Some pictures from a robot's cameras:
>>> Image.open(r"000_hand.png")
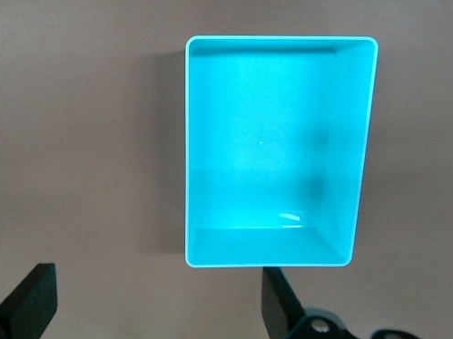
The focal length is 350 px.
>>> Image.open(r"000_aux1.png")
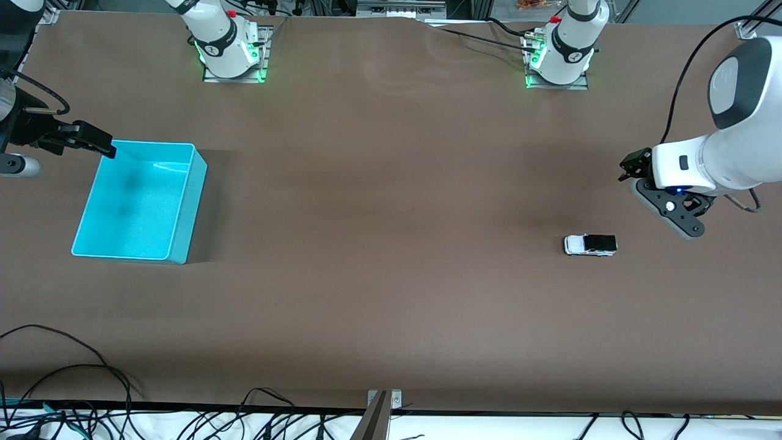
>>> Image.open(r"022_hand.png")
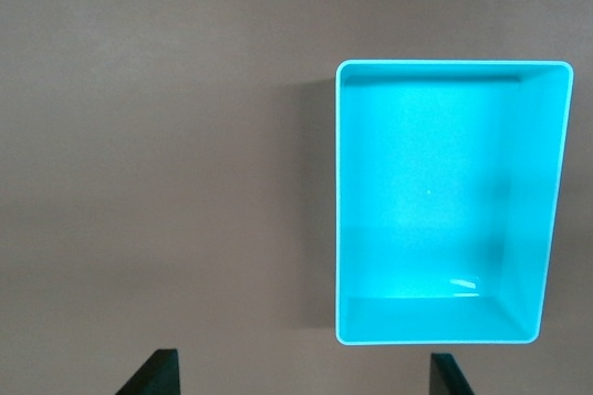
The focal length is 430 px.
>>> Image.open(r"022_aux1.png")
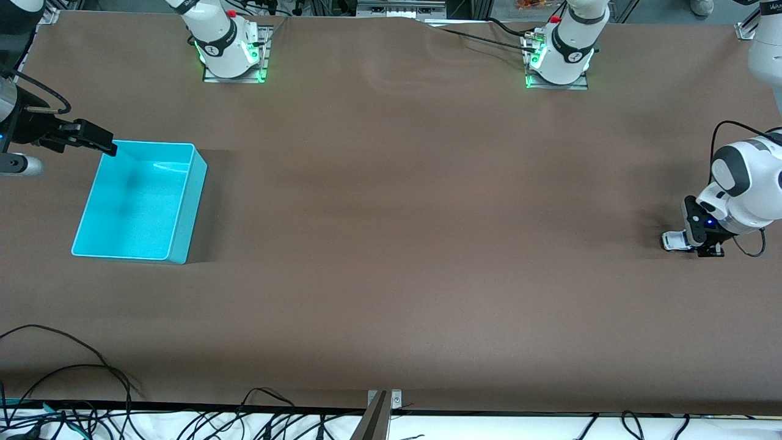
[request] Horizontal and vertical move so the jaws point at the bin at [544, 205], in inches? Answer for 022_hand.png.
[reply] Adjust 9.0 in to the right and 1.1 in up.
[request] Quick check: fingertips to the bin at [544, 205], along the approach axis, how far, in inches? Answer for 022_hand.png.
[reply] About 11.1 in.
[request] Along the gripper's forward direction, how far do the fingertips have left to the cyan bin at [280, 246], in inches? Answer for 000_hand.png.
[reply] About 12.7 in.
